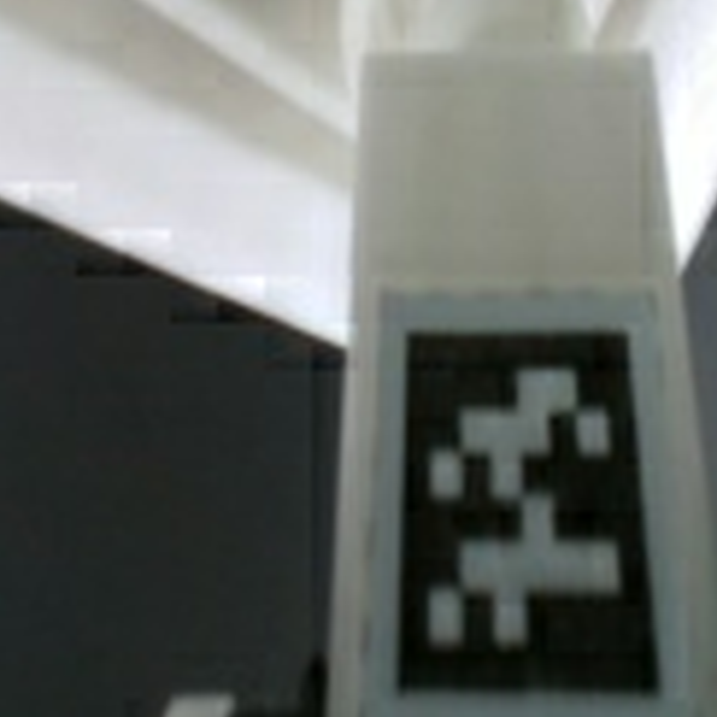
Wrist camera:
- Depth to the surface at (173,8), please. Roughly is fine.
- In camera coordinates, the surface at (173,8) has a depth of 139 mm.
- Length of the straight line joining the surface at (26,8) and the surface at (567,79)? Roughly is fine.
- The surface at (567,79) lies at a distance from the surface at (26,8) of about 85 mm.
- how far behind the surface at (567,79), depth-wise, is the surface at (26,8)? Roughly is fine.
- Relative to the camera, the surface at (26,8) is deeper than the surface at (567,79) by 50 mm.
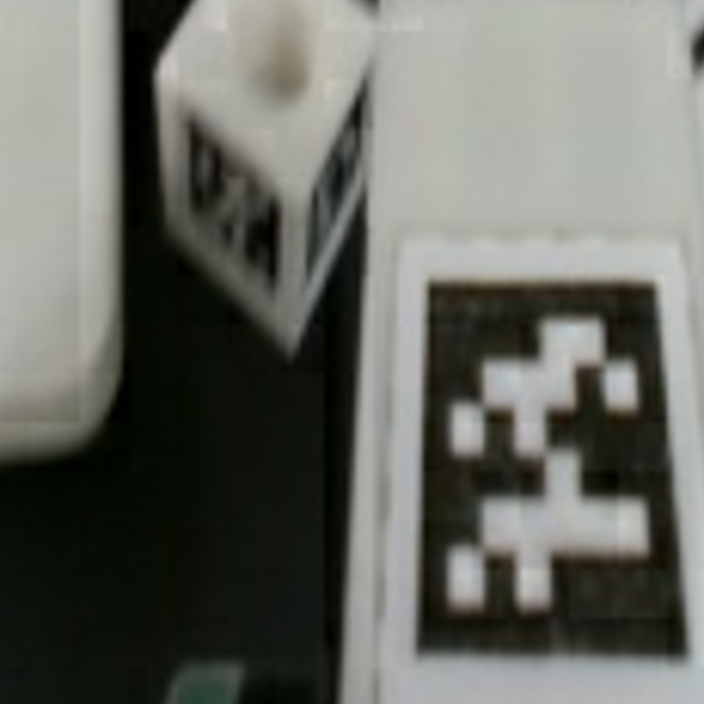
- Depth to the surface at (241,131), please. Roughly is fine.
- In camera coordinates, the surface at (241,131) has a depth of 174 mm.
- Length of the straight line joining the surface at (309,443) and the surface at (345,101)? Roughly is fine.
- The surface at (345,101) lies at a distance from the surface at (309,443) of about 39 mm.
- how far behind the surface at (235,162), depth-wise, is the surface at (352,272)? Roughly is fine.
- Relative to the camera, the surface at (352,272) is deeper than the surface at (235,162) by 27 mm.
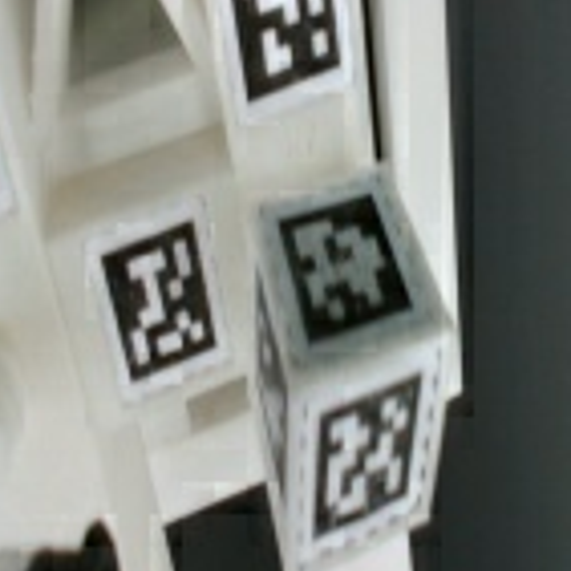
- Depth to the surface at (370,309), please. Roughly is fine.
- In camera coordinates, the surface at (370,309) has a depth of 113 mm.
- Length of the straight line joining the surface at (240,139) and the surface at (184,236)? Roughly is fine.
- The surface at (184,236) lies at a distance from the surface at (240,139) of about 18 mm.
